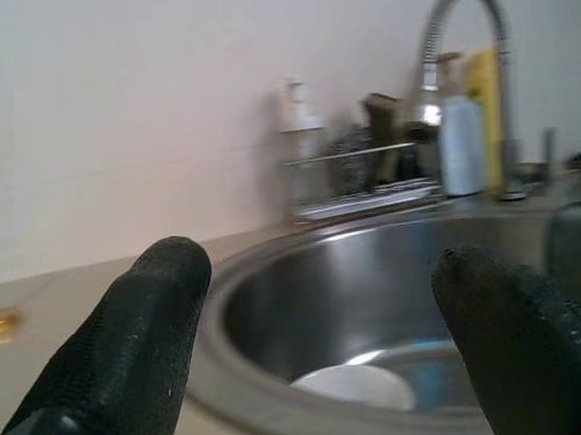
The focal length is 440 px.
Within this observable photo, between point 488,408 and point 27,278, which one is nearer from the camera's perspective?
point 488,408

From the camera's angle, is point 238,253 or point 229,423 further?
point 238,253

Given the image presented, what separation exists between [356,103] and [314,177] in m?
0.13

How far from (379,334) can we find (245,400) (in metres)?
0.34

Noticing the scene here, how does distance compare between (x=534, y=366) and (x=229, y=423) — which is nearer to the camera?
(x=534, y=366)

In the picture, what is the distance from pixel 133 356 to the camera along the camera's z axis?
0.204 ft

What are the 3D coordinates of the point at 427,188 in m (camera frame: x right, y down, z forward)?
(0.179, -0.039, 0.579)

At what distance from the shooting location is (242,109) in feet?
1.91

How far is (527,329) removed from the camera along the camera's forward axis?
0.228ft

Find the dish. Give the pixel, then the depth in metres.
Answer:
(355, 384), 0.455 metres

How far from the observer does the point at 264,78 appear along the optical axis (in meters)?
0.58

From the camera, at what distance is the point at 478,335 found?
0.276ft

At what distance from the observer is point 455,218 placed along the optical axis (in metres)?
0.53

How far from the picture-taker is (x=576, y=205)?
46.6 cm

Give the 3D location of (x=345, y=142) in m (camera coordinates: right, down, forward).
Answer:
(0.069, -0.093, 0.548)

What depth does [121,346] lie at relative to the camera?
2.46 inches

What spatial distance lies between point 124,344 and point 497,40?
57.7 cm

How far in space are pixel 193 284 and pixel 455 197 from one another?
0.56 metres
